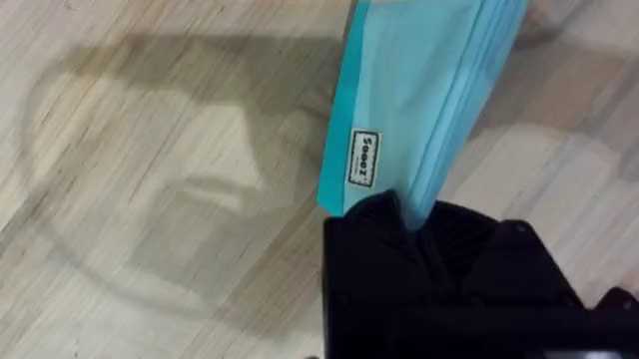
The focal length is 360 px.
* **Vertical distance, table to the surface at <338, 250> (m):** 0.14
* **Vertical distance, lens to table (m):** 0.24
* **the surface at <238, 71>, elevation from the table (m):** 0.00
